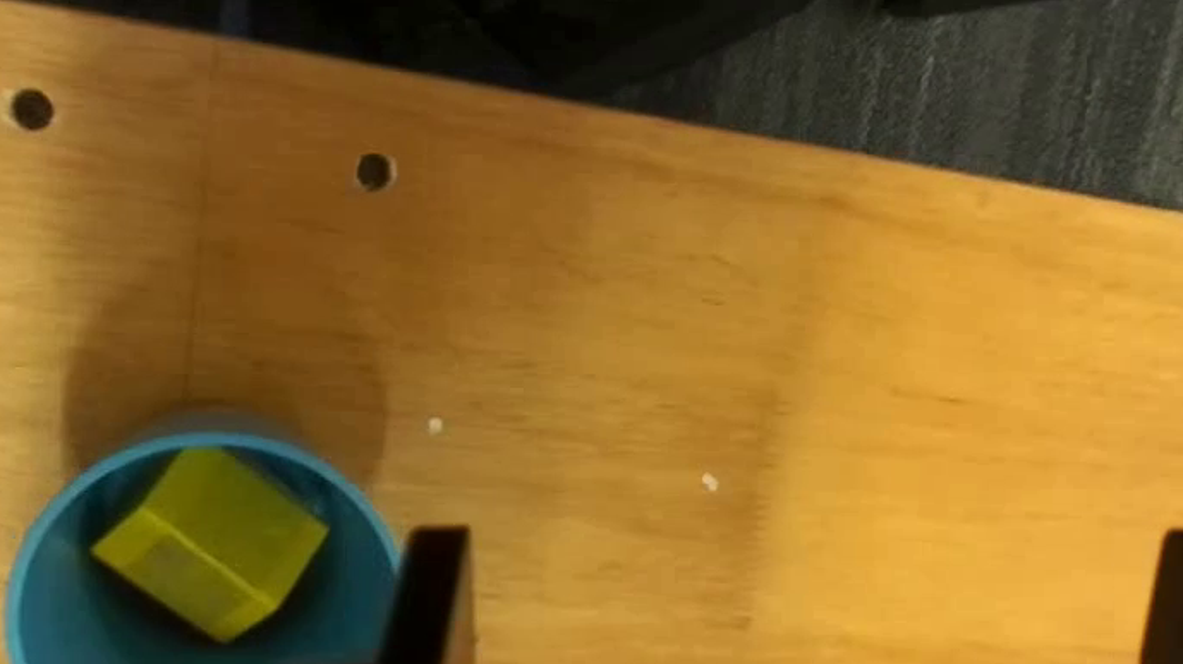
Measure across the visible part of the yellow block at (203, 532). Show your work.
Actual span ≈ 4.2 cm
Endpoints: (144, 490), (289, 594)
Apparent span = sqrt((289 - 144)^2 + (594 - 490)^2) = 178 px
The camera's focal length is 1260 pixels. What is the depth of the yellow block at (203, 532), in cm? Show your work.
Depth = focal length * actual span / apparent span = 1260 * 4.2 / 178 = 29.7 cm
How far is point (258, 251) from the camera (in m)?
0.323
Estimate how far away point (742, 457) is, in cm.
37.1
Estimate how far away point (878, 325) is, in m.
0.373
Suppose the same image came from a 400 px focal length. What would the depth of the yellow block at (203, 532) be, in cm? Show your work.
Depth = focal length * actual span / apparent span = 400 * 4.2 / 178 = 9.4 cm
